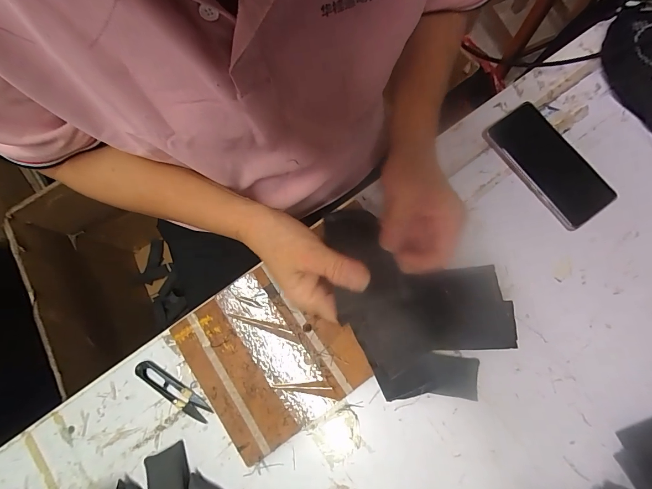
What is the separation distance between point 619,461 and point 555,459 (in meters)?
0.06

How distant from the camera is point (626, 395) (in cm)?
36.5

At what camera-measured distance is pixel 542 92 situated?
1.455 ft

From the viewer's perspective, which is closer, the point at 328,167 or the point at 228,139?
the point at 228,139

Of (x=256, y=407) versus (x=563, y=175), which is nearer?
(x=256, y=407)

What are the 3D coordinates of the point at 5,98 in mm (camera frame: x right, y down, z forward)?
(-208, -95, 215)

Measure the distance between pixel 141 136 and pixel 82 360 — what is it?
695mm

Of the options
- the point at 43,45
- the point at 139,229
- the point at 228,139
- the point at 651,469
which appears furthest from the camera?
the point at 139,229

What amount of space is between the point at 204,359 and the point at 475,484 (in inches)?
12.79

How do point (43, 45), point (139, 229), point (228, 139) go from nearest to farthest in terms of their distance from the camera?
1. point (43, 45)
2. point (228, 139)
3. point (139, 229)

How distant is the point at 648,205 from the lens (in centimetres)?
41.2

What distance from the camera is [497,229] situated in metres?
0.41

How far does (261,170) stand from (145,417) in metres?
0.31

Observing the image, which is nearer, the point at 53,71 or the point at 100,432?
the point at 53,71

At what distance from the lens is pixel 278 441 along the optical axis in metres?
0.36

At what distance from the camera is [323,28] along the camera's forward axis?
0.24 m

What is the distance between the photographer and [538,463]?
0.36 meters

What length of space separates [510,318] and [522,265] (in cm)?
6.6

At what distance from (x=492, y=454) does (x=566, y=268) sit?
22.9 centimetres

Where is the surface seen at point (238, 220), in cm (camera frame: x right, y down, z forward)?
(-7.2, -1.9, 27.2)

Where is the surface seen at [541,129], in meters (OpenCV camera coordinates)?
(0.274, -0.146, 0.422)

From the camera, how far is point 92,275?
878 mm

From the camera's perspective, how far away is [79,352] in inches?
28.24
